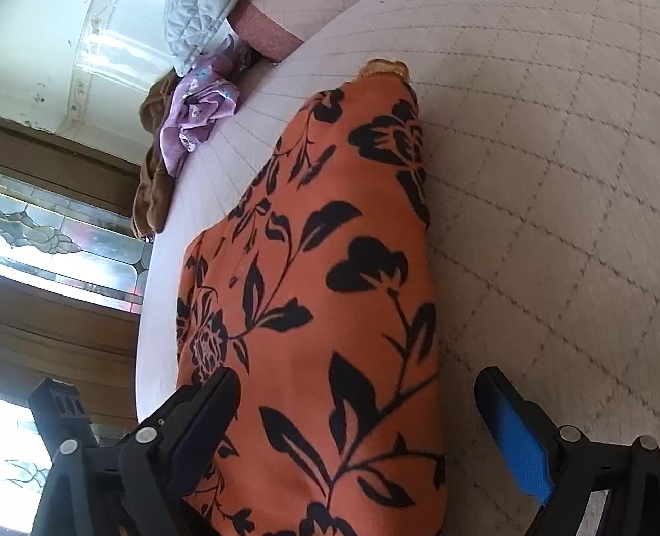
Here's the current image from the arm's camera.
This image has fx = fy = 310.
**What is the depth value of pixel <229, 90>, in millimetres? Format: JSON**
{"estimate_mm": 472}

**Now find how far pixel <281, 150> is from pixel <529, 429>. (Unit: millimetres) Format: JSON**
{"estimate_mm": 178}

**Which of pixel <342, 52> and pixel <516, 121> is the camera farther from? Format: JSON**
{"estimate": "pixel <342, 52>"}

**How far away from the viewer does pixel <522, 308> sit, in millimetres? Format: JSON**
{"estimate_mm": 107}

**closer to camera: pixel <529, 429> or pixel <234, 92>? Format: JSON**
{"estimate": "pixel <529, 429>"}

